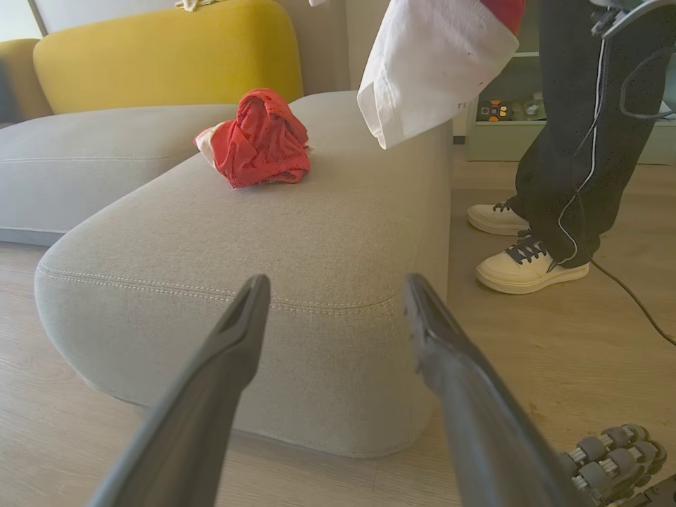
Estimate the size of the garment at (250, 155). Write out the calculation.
True size ≈ 12.6 cm
Edge pixels: (225, 177), (296, 118)
Size in the image = √((296 − 225)² + (177 − 118)²) = 92 px
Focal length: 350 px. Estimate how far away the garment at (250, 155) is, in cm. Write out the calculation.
Distance = focal length × true size / size in the image = 350 × 12.6 / 92 = 47.9 cm
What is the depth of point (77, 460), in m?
0.56
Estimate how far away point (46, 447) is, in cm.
58.1
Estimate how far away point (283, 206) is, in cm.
45.9
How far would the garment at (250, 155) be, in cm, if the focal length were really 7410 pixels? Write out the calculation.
Distance = focal length × true size / size in the image = 7410 × 12.6 / 92 = 1014.8 cm
